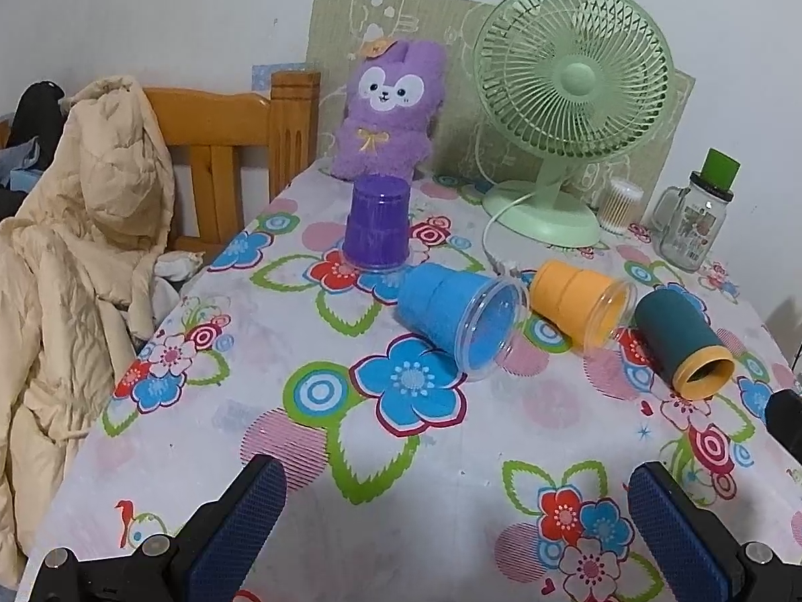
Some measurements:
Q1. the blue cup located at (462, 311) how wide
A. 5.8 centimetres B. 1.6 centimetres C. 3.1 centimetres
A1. A. 5.8 centimetres

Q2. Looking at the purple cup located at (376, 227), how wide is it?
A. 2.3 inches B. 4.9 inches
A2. A. 2.3 inches

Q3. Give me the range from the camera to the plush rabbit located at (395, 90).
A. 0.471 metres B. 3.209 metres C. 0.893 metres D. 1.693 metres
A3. A. 0.471 metres

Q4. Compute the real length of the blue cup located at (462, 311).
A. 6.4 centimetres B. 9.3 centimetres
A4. B. 9.3 centimetres

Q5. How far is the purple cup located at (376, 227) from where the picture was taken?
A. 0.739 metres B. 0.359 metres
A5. B. 0.359 metres

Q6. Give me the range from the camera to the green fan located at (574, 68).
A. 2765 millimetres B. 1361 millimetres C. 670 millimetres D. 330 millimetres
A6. D. 330 millimetres

